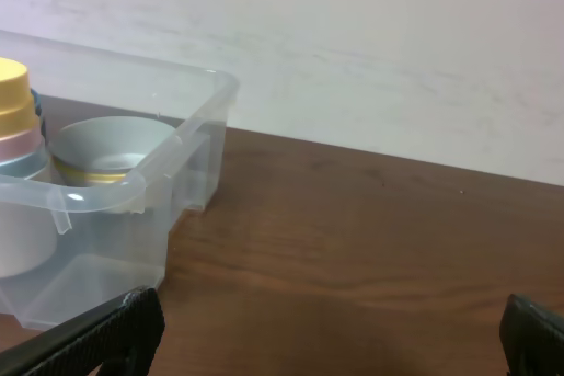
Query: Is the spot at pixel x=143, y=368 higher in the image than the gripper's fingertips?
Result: No.
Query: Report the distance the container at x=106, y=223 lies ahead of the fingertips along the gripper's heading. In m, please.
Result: Looks like 0.098 meters.
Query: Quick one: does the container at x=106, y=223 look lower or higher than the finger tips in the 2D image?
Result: In the 2D image, the container at x=106, y=223 appears higher than the finger tips.
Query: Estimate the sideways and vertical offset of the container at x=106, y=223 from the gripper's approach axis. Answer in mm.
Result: You'd move 123 millimeters left and 27 millimeters down.
